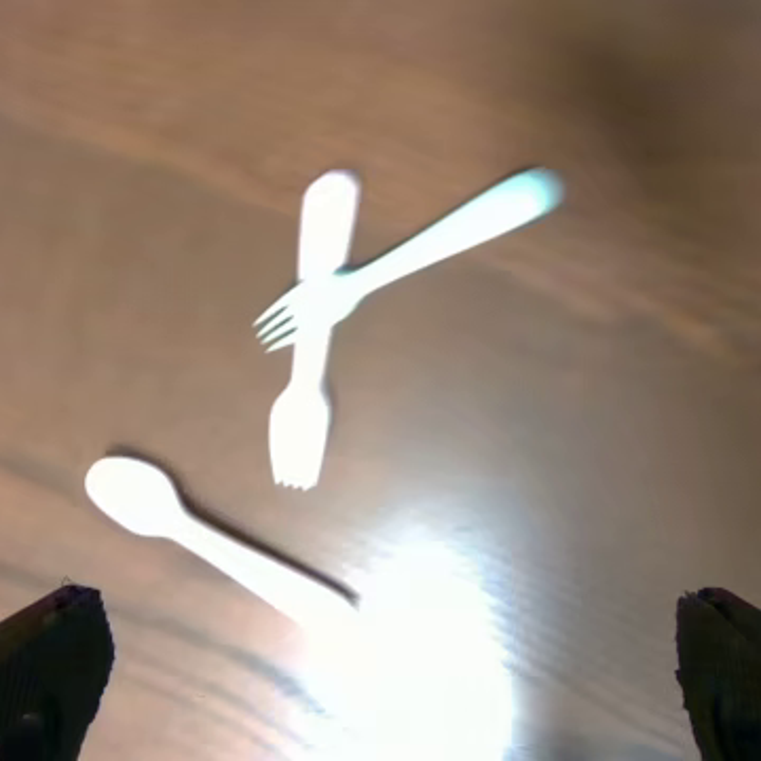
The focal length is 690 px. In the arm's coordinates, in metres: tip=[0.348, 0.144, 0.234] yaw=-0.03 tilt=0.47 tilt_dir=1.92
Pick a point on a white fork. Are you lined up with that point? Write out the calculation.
White fork: at (299, 421)
Going straight down, the gripper lands at: (471, 439)
Offset right in the picture ~ -0.085 m
Offset up in the picture ~ 0.007 m
Picture right, in the arm's axes = (cos(yaw), sin(yaw)) = (cos(-0.03), sin(-0.03)) = (1.000, -0.030)
Picture up, in the arm's axes = (-sin(yaw), cos(yaw)) = (0.030, 1.000)
Move = offset right * picture right + offset up * picture up = -0.085 * (1.000, -0.030) + 0.007 * (0.030, 1.000) = (-0.085, 0.010) m
New position = tip + move = (0.348, 0.144) + (-0.085, 0.010) = (0.263, 0.154) m
Length of the move = sqrt((-0.085)**2 + 0.010**2) = 0.086 m
Lined up (within 0.02 m)? 0.086 >= 0.02, so no
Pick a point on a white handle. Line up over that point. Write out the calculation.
White handle: at (525, 197)
Going straight down, the gripper lands at: (471, 439)
Offset right in the picture ~ 0.025 m
Offset up in the picture ~ 0.116 m
Picture right, in the arm's axes = (cos(yaw), sin(yaw)) = (cos(-0.03), sin(-0.03)) = (1.000, -0.030)
Picture up, in the arm's axes = (-sin(yaw), cos(yaw)) = (0.030, 1.000)
Move = offset right * picture right + offset up * picture up = 0.025 * (1.000, -0.030) + 0.116 * (0.030, 1.000) = (0.028, 0.115) m
New position = tip + move = (0.348, 0.144) + (0.028, 0.115) = (0.376, 0.259) m
Length of the move = sqrt(0.028**2 + 0.115**2) = 0.118 m
Lined up before moving (within 0.02 m)? 0.118 >= 0.02, so no
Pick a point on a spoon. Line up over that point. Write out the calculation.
Spoon: at (130, 487)
Going straight down, the gripper lands at: (471, 439)
Offset right in the picture ~ -0.183 m
Offset up in the picture ~ -0.033 m
Picture right, in the arm's axes = (cos(yaw), sin(yaw)) = (cos(-0.03), sin(-0.03)) = (1.000, -0.030)
Picture up, in the arm's axes = (-sin(yaw), cos(yaw)) = (0.030, 1.000)
Move = offset right * picture right + offset up * picture up = -0.183 * (1.000, -0.030) + (-0.033) * (0.030, 1.000) = (-0.184, -0.028) m
New position = tip + move = (0.348, 0.144) + (-0.184, -0.028) = (0.164, 0.116) m
Length of the move = sqrt((-0.184)**2 + (-0.028)**2) = 0.186 m
Lined up before moving (within 0.02 m)? 0.186 >= 0.02, so no
